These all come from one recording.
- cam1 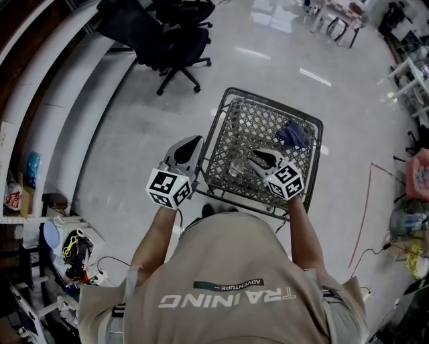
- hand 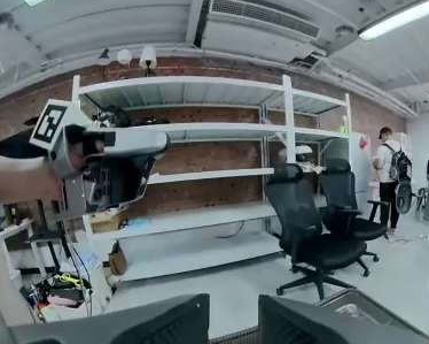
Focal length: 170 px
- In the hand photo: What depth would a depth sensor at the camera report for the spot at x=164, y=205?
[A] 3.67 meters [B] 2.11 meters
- [B]
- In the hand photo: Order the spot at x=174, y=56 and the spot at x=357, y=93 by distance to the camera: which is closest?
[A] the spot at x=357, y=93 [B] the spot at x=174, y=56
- [B]
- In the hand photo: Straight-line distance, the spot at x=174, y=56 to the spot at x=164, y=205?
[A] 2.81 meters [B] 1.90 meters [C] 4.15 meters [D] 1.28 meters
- [B]
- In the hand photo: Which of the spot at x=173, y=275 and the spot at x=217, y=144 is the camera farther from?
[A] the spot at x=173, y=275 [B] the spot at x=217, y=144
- [B]
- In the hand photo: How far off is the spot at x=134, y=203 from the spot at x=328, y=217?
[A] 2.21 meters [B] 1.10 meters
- [A]
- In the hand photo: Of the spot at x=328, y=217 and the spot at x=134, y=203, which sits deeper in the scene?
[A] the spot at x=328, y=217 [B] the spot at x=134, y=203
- [B]
